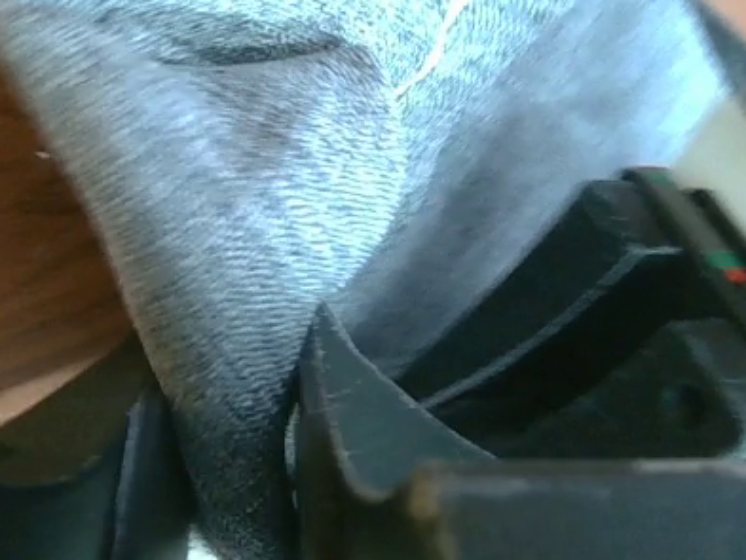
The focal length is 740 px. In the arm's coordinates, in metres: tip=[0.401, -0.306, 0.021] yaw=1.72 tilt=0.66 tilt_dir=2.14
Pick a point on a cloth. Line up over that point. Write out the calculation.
Cloth: at (325, 65)
Going straight down, the gripper lands at: (233, 286)
Offset right in the image ~ 0.013 m
Offset up in the image ~ 0.050 m
Image right, in the arm's axes = (cos(yaw), sin(yaw)) = (cos(1.72), sin(1.72)) = (-0.149, 0.989)
Image up, in the arm's axes = (-sin(yaw), cos(yaw)) = (-0.989, -0.149)
Move = offset right * image right + offset up * image up = 0.013 * (-0.149, 0.989) + 0.050 * (-0.989, -0.149) = (-0.051, 0.005) m
Target = tip + move = (0.401, -0.306) + (-0.051, 0.005) = (0.350, -0.301) m
Distance to move = sqrt((-0.051)**2 + 0.005**2) = 0.051 m
Lined up already (within 0.02 m)? 0.051 >= 0.02, so no
